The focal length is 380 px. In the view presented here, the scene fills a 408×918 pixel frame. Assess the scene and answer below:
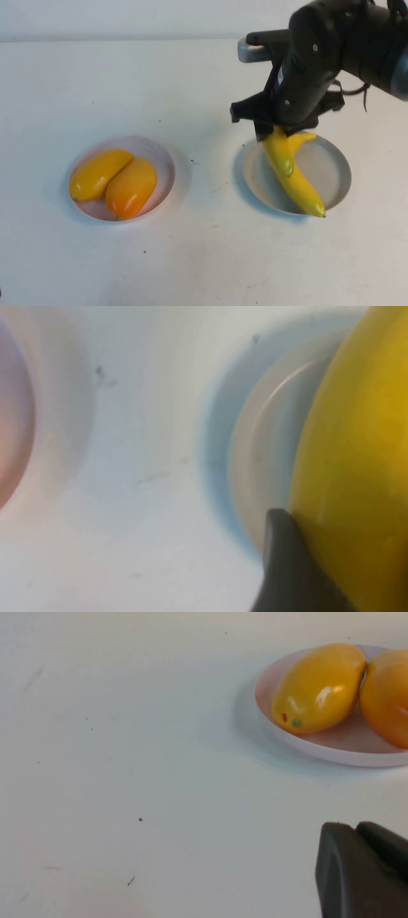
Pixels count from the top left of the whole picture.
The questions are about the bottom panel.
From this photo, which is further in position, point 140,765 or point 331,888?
point 140,765

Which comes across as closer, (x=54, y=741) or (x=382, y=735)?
(x=382, y=735)

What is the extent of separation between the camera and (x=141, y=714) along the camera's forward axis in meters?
0.397

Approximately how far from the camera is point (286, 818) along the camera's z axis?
0.276 meters

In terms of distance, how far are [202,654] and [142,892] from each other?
12.87 inches

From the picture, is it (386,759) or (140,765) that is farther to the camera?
(140,765)

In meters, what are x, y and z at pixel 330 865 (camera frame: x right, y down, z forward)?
(0.029, 0.022, 0.087)

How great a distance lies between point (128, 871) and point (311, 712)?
0.587 ft

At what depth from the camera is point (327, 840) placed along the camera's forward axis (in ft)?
0.331

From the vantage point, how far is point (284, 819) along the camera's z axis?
0.276 m

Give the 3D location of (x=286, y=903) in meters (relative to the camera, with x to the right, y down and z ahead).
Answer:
(0.050, 0.079, 0.229)

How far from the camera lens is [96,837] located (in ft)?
0.931

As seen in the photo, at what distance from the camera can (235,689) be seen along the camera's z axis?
0.412 metres

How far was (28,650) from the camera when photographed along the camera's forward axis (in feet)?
1.800

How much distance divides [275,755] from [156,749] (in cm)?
10.7

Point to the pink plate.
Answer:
(331, 748)

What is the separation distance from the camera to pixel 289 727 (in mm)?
310

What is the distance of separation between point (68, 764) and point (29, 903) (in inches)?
5.35
